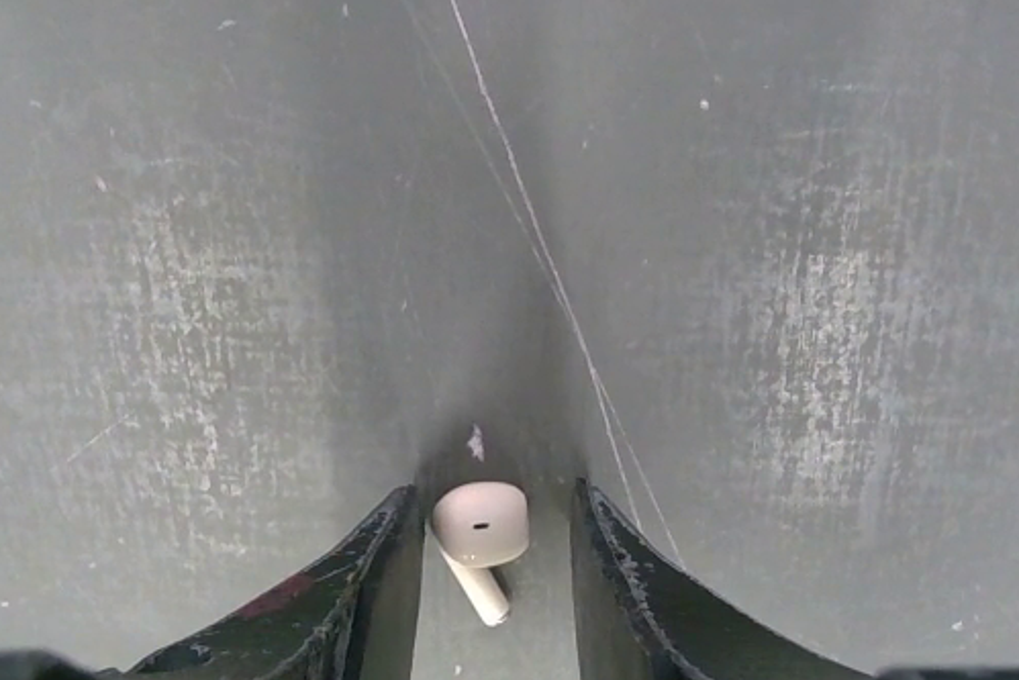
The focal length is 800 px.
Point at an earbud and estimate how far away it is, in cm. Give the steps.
Pixel: (482, 519)
Opposite edges: (444, 554), (519, 554)
Size in pixels = 519 - 444 = 75 px
True size ≈ 1.4 cm
Depth = focal length · true size / size in pixels = 800 · 1.4 / 75 = 14.9 cm
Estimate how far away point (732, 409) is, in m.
0.14
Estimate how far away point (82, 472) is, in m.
0.15
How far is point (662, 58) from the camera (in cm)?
12.4
